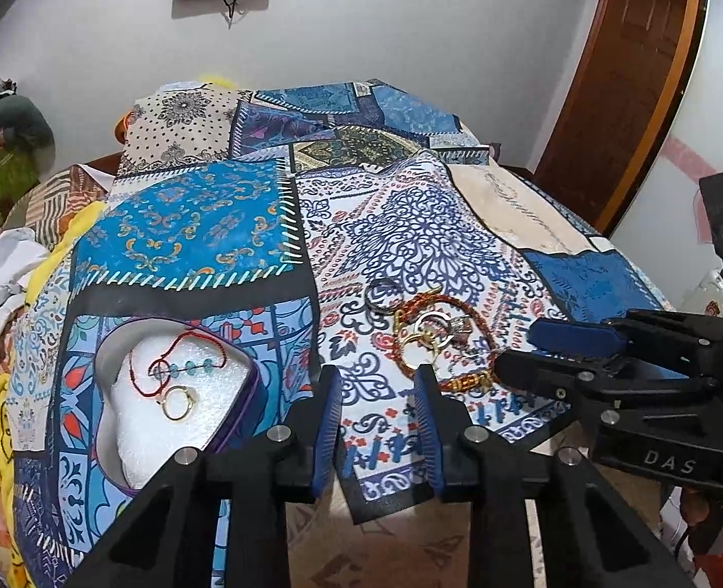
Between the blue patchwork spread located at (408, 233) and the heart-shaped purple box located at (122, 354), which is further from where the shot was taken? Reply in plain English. The blue patchwork spread is farther.
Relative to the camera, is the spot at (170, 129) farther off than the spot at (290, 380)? Yes
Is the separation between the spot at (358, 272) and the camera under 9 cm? No
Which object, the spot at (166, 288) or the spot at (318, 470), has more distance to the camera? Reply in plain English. The spot at (166, 288), by depth.
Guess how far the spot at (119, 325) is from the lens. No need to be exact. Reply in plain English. Looks like 14 cm.
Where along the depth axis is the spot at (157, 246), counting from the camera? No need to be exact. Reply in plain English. Close to 23 cm.
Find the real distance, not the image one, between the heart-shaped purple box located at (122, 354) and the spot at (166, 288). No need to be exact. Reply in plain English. About 8 cm, straight-line.
